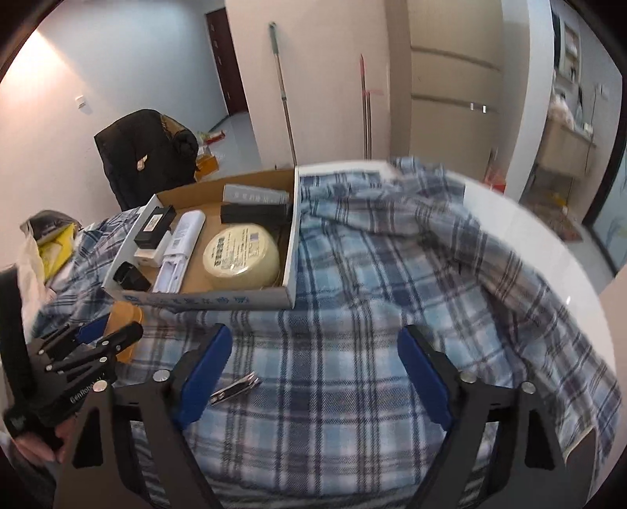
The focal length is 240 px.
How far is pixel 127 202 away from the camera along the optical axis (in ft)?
3.859

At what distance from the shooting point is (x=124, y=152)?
3.205 feet

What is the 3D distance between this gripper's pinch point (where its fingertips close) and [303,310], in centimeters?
7.2

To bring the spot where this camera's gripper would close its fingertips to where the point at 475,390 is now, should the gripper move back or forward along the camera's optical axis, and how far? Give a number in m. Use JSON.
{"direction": "back", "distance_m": 0.072}

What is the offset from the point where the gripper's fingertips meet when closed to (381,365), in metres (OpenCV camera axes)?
(0.054, 0.046, 0.044)

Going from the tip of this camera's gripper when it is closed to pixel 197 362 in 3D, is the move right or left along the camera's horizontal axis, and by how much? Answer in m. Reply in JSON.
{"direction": "left", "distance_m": 0.043}

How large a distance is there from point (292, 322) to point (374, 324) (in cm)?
6.7

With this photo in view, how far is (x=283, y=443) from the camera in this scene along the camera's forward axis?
141mm

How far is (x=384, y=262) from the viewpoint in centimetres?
24.1

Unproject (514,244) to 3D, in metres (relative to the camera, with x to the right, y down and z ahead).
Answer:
(0.269, -0.022, 0.237)

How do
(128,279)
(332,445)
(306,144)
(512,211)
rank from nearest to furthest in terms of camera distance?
1. (332,445)
2. (128,279)
3. (512,211)
4. (306,144)

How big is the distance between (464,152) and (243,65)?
55.69 inches

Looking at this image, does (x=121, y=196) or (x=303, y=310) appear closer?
(x=303, y=310)

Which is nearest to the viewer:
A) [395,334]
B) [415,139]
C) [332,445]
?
[332,445]

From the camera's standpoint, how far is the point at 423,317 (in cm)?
19.6

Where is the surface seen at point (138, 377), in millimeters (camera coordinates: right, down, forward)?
(-178, 119, 178)

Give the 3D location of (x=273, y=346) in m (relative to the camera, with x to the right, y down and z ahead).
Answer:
(-0.033, 0.073, 0.196)

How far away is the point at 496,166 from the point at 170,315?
183.2 centimetres

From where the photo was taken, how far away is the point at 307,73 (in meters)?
1.140

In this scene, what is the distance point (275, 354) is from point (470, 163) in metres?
1.427

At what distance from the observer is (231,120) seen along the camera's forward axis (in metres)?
3.315

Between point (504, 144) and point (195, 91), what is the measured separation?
140.77 inches

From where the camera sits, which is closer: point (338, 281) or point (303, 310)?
point (303, 310)

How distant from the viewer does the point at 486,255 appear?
0.185 meters

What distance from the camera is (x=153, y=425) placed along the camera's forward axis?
0.043m

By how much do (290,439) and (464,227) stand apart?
23.6cm
